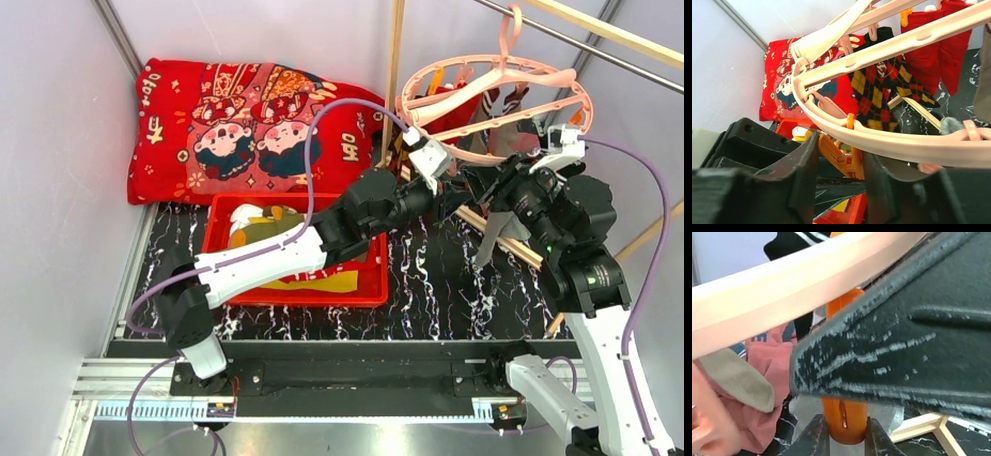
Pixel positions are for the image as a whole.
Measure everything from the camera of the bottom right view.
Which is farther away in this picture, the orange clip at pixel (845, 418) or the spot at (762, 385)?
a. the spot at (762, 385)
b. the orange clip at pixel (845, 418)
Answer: a.
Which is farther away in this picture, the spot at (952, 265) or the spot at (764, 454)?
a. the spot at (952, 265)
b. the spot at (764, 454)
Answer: b.
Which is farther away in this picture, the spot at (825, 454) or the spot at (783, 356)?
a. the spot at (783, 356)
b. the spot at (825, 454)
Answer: a.
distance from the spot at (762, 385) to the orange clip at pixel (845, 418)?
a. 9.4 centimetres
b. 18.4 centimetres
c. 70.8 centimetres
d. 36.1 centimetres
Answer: d.
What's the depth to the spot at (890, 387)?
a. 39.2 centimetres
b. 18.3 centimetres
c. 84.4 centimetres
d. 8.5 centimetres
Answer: d.
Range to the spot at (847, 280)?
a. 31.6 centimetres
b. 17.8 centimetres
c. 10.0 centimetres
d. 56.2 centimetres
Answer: c.
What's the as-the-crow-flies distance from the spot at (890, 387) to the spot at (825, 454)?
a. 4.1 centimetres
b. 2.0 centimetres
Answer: a.
